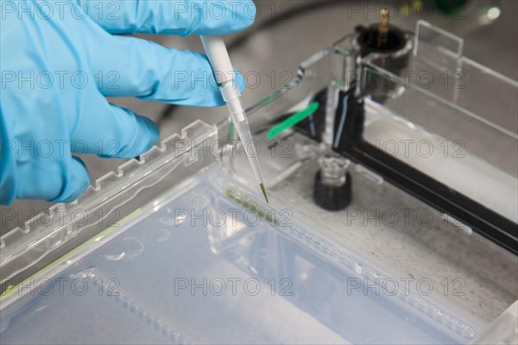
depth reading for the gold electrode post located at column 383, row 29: 64.0 centimeters.
